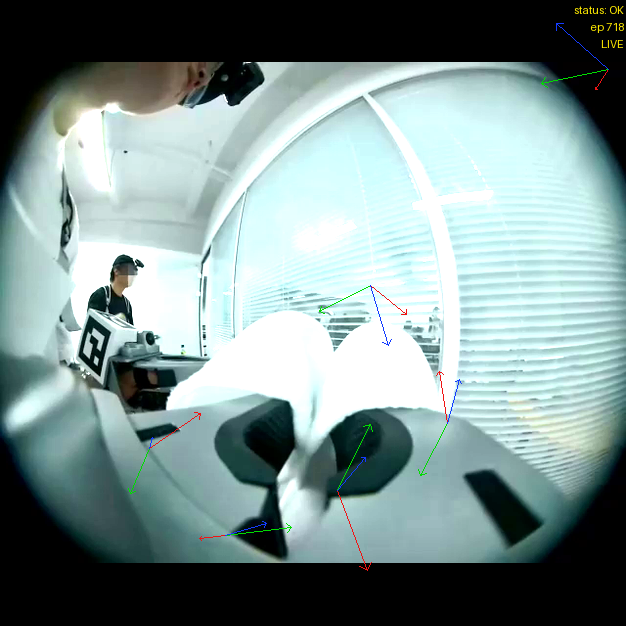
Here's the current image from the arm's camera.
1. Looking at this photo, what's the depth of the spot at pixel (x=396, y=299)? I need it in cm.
31.9
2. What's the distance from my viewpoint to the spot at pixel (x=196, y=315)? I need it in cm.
220.1
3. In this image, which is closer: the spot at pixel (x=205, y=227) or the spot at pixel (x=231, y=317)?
spot at pixel (x=231, y=317)
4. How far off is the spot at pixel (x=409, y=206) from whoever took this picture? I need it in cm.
28.2
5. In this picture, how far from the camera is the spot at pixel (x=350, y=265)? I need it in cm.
39.6
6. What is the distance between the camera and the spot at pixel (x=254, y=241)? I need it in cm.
76.0
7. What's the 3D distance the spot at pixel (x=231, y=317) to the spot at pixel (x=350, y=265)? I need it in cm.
88.7
